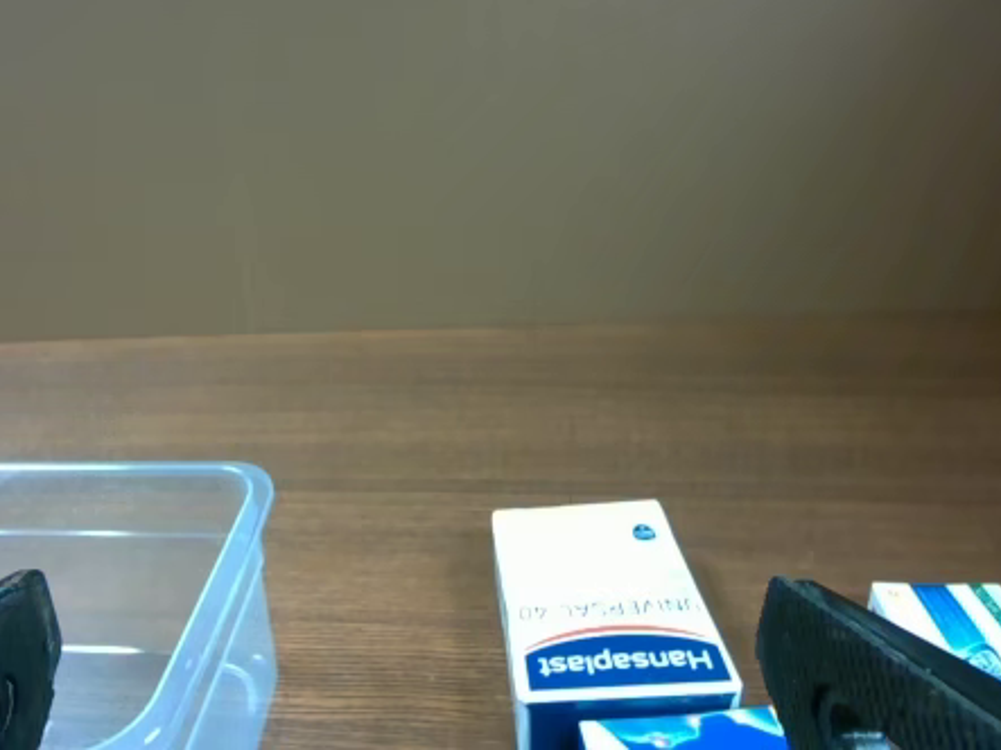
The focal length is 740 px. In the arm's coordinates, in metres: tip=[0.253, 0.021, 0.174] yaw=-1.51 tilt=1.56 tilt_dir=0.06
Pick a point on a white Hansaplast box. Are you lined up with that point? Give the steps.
White Hansaplast box: at (606, 611)
Where the gripper would land, going straight down: below the image
Error right in the image: about 0.061 m
Error up in the image: about 0.147 m
Image right, in the arm's axes = (cos(yaw), sin(yaw)) = (cos(-1.51), sin(-1.51)) = (0.061, -0.998)
Image up, in the arm's axes = (-sin(yaw), cos(yaw)) = (0.998, 0.061)
Move = error right * image right + error up * image up = 0.061 * (0.061, -0.998) + 0.147 * (0.998, 0.061) = (0.150, -0.052) m
Target = tip + move = (0.253, 0.021) + (0.150, -0.052) = (0.403, -0.031) m
Distance to move = sqrt(0.150^2 + (-0.052)^2) = 0.159 m
Lined up (within 0.02 m)? 0.159 >= 0.02, so no
